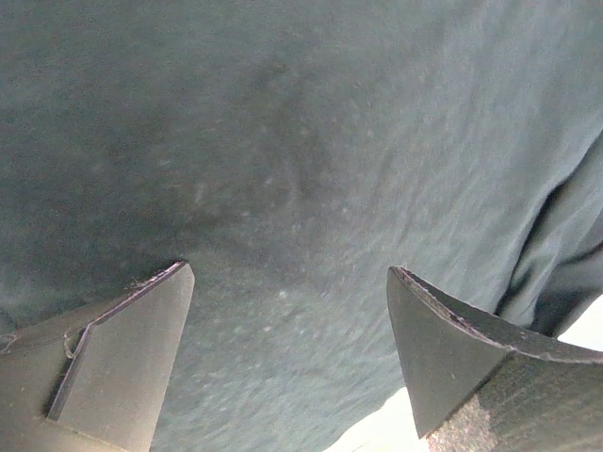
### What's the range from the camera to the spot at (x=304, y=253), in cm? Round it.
19

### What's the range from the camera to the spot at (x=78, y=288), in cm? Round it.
13

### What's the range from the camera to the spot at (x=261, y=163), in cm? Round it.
14

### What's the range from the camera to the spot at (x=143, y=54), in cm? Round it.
10

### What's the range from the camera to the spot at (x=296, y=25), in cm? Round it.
12

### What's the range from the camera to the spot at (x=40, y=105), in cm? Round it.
10

